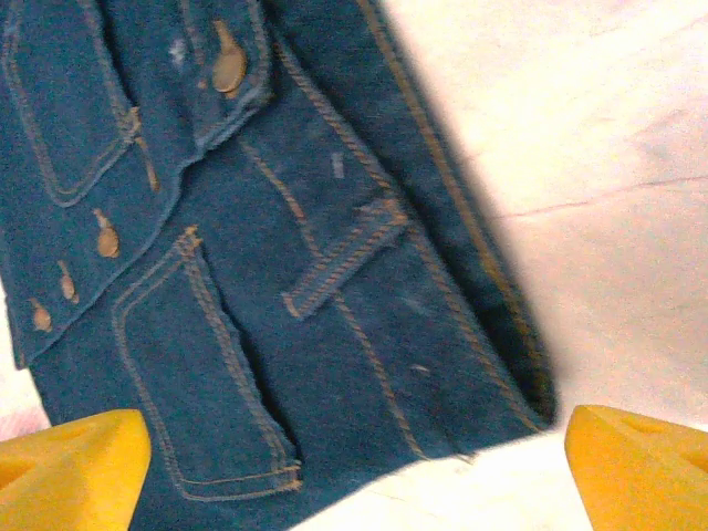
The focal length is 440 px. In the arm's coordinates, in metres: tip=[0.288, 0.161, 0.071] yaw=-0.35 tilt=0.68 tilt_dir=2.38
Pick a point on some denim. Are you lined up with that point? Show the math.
Denim: pixel (308, 315)
Going straight down, the gripper lands at: (445, 360)
Error right in the picture ≈ -0.060 m
Error up in the picture ≈ 0.001 m
Picture right, in the arm's axes = (cos(yaw), sin(yaw)) = (cos(-0.35), sin(-0.35)) = (0.939, -0.343)
Picture up, in the arm's axes = (-sin(yaw), cos(yaw)) = (0.343, 0.939)
Move = error right × picture right + error up × picture up = -0.060 × (0.939, -0.343) + 0.001 × (0.343, 0.939) = (-0.056, 0.022) m
Target = tip + move = (0.288, 0.161) + (-0.056, 0.022) = (0.232, 0.183) m
Distance to move = √((-0.056)² + 0.022²) = 0.060 m
Lined up (within 0.02 m)? 0.060 ≥ 0.02, so no
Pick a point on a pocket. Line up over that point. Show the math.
Pocket: pixel (225, 450)
Going straight down, the gripper lands at: (445, 360)
Error right in the picture ≈ -0.124 m
Error up in the picture ≈ -0.084 m
Picture right, in the arm's axes = (cos(yaw), sin(yaw)) = (cos(-0.35), sin(-0.35)) = (0.939, -0.343)
Picture up, in the arm's axes = (-sin(yaw), cos(yaw)) = (0.343, 0.939)
Move = error right × picture right + error up × picture up = -0.124 × (0.939, -0.343) + (-0.084) × (0.343, 0.939) = (-0.145, -0.036) m
Target = tip + move = (0.288, 0.161) + (-0.145, -0.036) = (0.143, 0.125) m
Distance to move = √((-0.145)² + (-0.036)²) = 0.149 m
Lined up before the move (within 0.02 m)? 0.149 ≥ 0.02, so no
